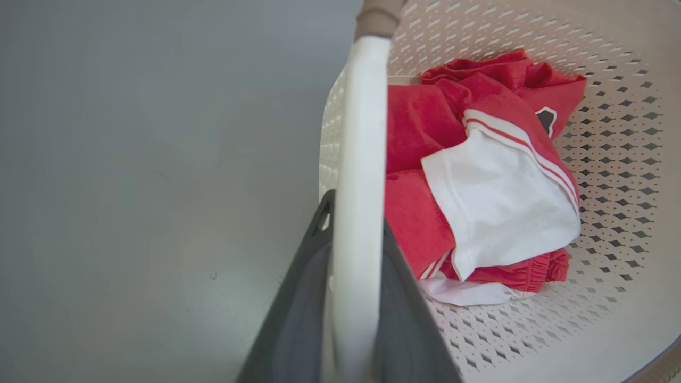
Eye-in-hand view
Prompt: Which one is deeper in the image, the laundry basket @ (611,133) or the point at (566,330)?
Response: laundry basket @ (611,133)

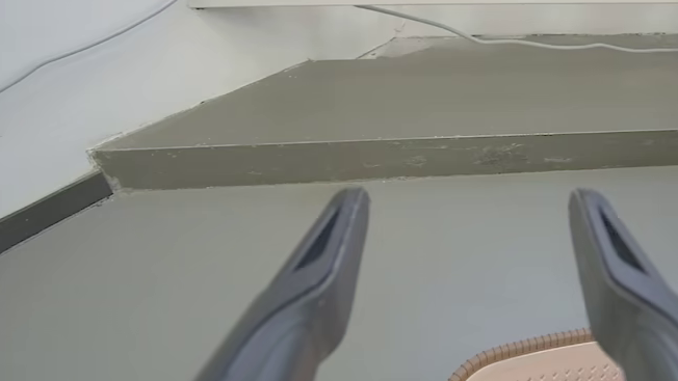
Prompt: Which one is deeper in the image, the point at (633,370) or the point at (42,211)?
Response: point at (42,211)

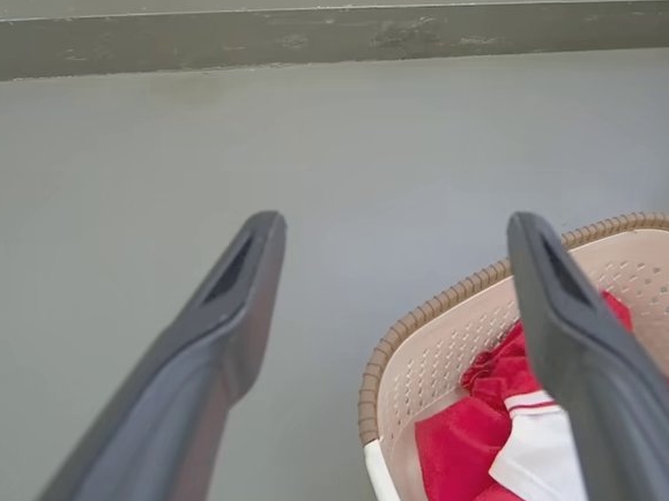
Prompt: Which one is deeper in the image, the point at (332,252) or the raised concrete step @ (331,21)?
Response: raised concrete step @ (331,21)

